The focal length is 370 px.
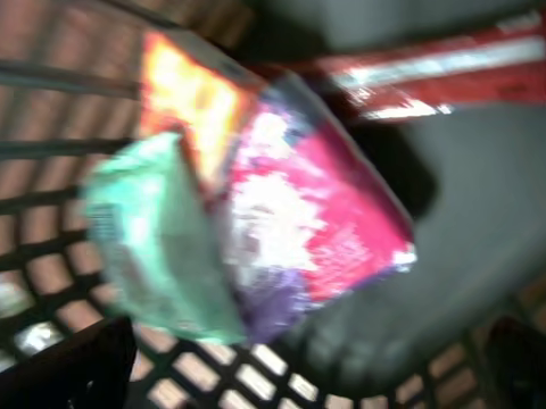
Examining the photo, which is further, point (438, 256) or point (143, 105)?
point (438, 256)

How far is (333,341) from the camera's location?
0.274m

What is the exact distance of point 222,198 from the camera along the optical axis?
20.6 cm

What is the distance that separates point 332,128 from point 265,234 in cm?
6.8

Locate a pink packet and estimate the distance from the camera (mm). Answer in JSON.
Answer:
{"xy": [305, 227], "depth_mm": 194}

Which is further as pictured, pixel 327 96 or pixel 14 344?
pixel 327 96

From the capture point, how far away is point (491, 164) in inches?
8.34

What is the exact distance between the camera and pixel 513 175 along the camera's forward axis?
0.685 ft

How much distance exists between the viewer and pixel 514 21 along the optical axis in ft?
0.610

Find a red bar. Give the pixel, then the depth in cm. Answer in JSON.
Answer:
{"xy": [454, 68], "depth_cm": 19.4}

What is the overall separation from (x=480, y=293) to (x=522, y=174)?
8.1 cm

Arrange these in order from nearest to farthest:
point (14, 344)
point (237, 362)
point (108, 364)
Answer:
point (108, 364) → point (14, 344) → point (237, 362)

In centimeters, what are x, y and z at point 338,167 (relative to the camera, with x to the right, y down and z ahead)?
(3.3, -1.9, 18.3)

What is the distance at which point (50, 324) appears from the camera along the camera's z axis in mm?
203

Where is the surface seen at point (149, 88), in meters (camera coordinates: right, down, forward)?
(-0.061, -0.058, 0.191)

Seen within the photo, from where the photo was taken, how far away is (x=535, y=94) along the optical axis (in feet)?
0.601

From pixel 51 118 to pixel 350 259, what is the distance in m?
0.155

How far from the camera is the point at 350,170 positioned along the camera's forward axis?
184mm
